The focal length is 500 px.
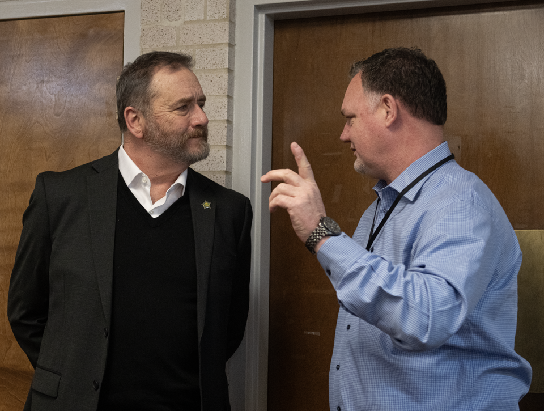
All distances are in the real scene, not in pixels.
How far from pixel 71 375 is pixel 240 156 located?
1259 millimetres

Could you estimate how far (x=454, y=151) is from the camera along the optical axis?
2.43 m

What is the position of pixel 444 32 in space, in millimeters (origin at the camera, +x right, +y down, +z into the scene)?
(855, -859, 2457)

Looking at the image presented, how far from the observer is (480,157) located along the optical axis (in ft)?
7.89

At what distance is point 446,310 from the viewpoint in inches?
45.4

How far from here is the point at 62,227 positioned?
75.4 inches

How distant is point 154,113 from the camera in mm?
2072

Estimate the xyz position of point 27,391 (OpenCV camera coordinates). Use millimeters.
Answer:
(-1317, 1001, 2670)

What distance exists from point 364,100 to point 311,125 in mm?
990

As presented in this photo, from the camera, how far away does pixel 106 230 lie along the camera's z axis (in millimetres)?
1902

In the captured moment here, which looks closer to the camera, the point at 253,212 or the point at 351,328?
the point at 351,328

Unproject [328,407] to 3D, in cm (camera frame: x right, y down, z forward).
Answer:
(29, 103, 253)

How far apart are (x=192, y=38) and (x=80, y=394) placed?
1725mm

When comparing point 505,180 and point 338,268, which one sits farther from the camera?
point 505,180

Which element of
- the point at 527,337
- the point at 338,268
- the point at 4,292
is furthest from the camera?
the point at 4,292

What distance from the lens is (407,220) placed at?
1440mm

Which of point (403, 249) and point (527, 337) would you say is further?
point (527, 337)

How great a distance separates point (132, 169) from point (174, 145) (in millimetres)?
197

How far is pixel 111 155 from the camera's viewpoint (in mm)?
2094

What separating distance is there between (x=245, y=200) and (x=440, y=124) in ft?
3.08

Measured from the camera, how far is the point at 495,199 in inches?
55.7

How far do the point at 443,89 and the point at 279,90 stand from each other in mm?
1168

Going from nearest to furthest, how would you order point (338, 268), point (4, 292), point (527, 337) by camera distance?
point (338, 268), point (527, 337), point (4, 292)
